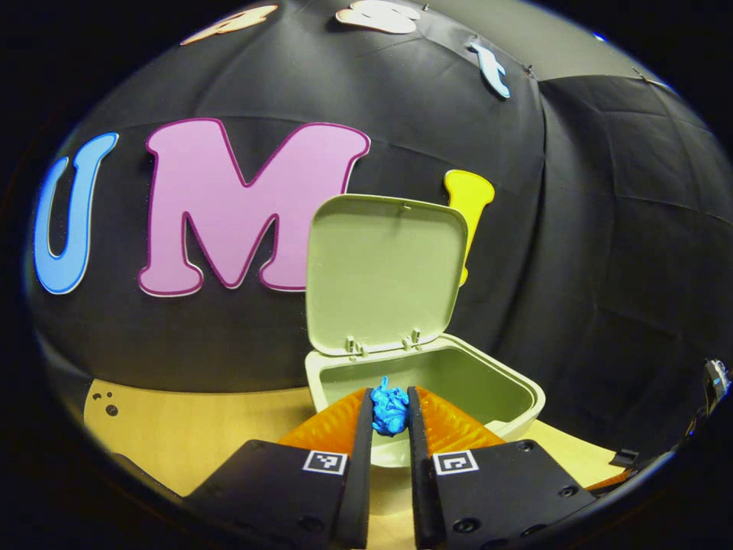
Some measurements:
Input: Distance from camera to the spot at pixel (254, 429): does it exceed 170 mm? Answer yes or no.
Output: yes
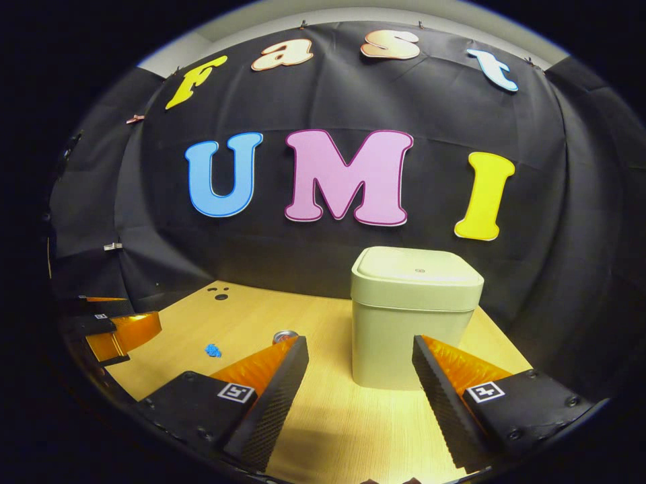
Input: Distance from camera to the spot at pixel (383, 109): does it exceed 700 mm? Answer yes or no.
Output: no
